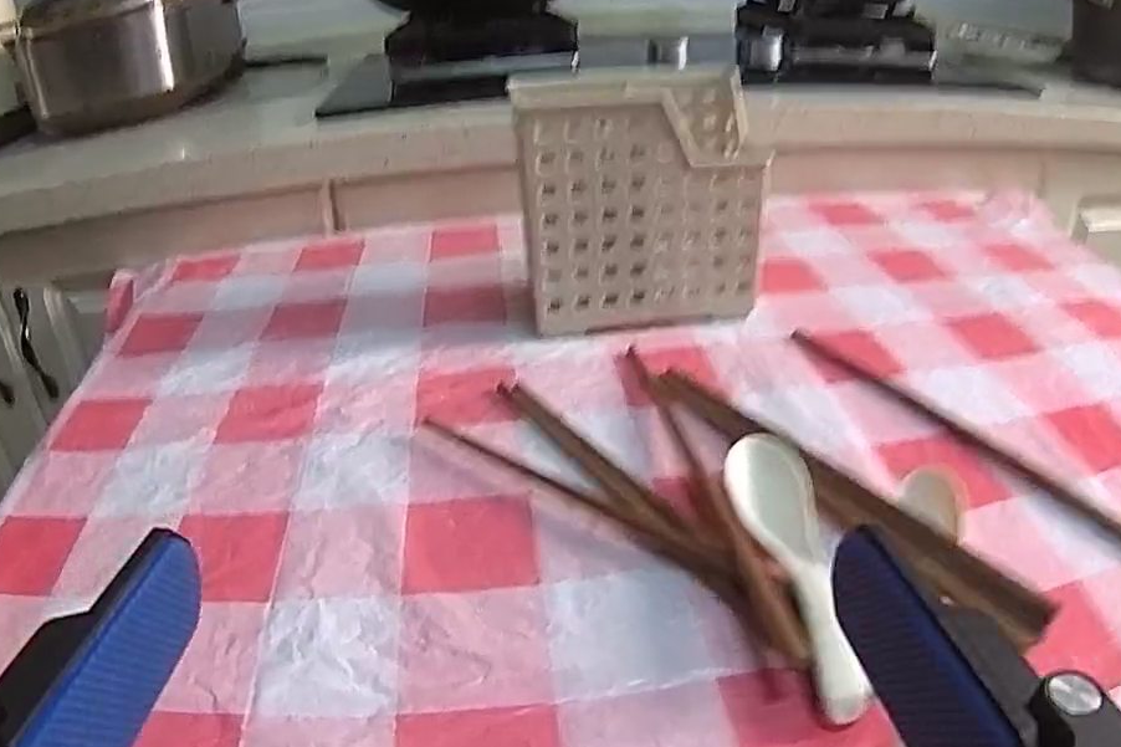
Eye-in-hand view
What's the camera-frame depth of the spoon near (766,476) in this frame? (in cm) Roughly 31.8 cm from the viewpoint.
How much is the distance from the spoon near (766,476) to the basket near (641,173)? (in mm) approx 189 mm
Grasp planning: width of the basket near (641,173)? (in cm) Approximately 14.3 cm.
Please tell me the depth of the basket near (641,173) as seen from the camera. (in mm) Close to 425 mm.
